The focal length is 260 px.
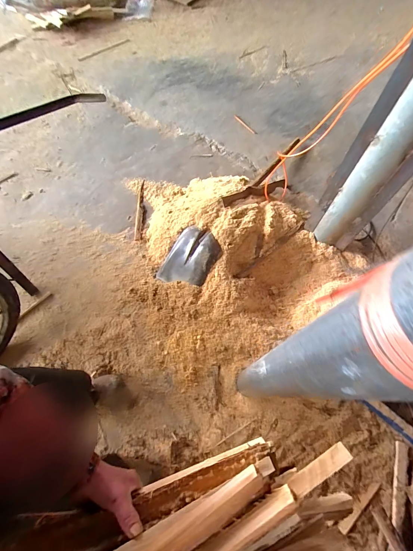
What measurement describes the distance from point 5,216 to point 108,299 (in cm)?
92.8

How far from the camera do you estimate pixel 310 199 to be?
1.507m

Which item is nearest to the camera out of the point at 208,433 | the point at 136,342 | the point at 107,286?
the point at 208,433

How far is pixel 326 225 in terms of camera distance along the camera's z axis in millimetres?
1186

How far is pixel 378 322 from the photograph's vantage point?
0.634 ft

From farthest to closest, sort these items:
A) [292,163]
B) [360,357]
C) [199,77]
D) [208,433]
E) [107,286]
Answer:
1. [199,77]
2. [292,163]
3. [107,286]
4. [208,433]
5. [360,357]

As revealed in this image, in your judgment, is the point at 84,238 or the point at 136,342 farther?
the point at 84,238

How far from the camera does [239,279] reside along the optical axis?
1220 millimetres

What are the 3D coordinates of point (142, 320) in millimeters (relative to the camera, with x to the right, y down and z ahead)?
(-315, 219, 1265)

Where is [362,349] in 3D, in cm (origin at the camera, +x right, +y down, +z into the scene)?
(13.1, 6.3, 21.7)

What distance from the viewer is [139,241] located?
1.453 meters

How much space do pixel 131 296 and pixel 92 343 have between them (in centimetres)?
28.1

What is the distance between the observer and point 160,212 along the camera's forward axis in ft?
4.909

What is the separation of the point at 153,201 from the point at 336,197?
3.315 feet

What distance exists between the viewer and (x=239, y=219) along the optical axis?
4.082 ft

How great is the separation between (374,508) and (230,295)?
0.914m

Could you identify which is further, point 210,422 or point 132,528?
point 210,422

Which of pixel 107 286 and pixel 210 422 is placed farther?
pixel 107 286

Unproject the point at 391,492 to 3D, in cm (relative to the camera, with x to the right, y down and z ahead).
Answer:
(66.8, 78.5, 93.2)

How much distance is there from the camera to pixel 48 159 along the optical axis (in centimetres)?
182.7

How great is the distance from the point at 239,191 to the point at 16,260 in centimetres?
128.6

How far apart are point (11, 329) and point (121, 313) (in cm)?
48.8

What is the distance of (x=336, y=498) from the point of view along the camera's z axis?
526 mm
